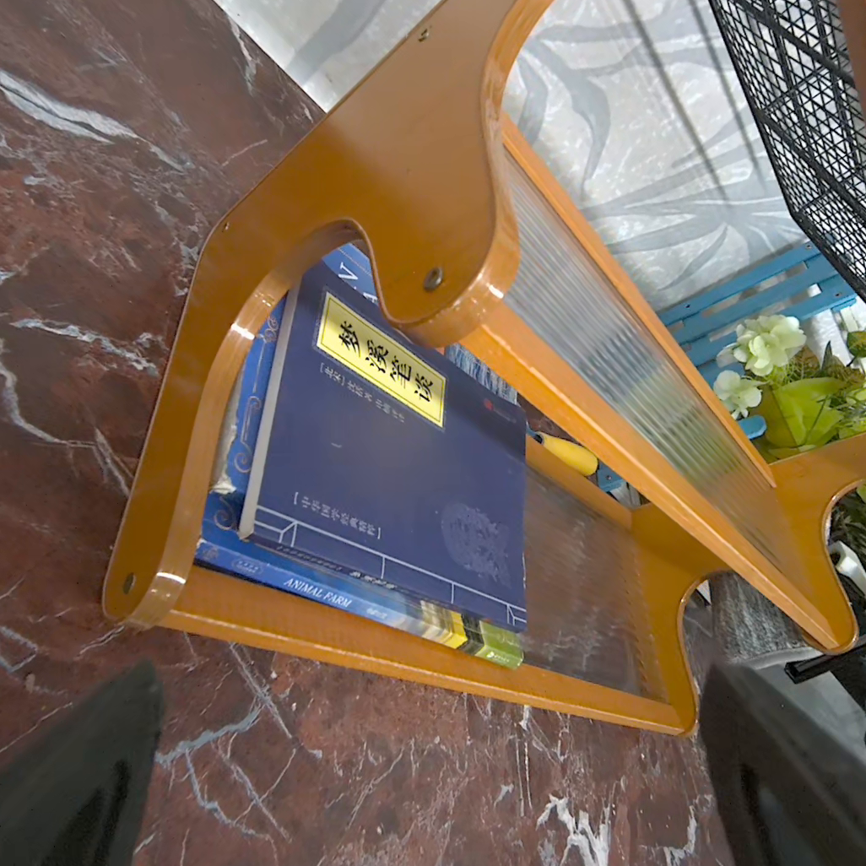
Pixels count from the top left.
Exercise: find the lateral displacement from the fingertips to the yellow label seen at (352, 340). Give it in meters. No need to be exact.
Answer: left by 0.04 m
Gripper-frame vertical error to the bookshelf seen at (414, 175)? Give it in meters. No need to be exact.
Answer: up by 0.06 m
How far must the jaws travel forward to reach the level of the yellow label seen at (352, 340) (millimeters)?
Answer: 195 mm
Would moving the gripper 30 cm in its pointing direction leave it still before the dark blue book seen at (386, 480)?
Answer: no
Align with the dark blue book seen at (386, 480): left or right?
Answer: left
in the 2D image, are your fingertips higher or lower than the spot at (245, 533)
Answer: lower
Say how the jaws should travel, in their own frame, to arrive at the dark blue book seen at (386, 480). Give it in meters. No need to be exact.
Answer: left by 0.02 m, then down by 0.07 m, then forward by 0.16 m
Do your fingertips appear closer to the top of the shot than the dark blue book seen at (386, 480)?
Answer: no
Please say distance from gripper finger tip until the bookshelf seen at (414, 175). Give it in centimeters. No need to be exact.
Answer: 13 cm
